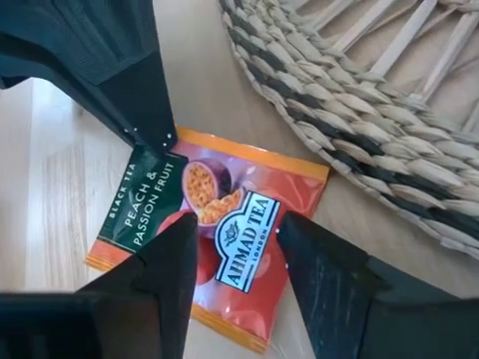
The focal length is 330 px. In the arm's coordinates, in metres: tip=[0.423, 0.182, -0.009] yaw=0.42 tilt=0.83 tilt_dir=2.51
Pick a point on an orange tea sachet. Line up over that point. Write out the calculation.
Orange tea sachet: at (215, 239)
Where the gripper would land: (253, 237)
Gap right in the image ≈ -0.015 m
Gap up in the image ≈ 0.000 m
Image right, in the arm's axes = (cos(yaw), sin(yaw)) = (cos(0.42), sin(0.42)) = (0.913, 0.408)
Image up, in the arm's axes = (-sin(yaw), cos(yaw)) = (-0.408, 0.913)
Move = gap right * image right + gap up * image up = -0.015 * (0.913, 0.408) + 0.000 * (-0.408, 0.913) = (-0.014, -0.006) m
Target = tip + move = (0.423, 0.182) + (-0.014, -0.006) = (0.409, 0.176) m
Length of the move = sqrt((-0.014)^2 + (-0.006)^2) = 0.015 m
Lined up already (within 0.02 m)? 0.015 < 0.02, so yes
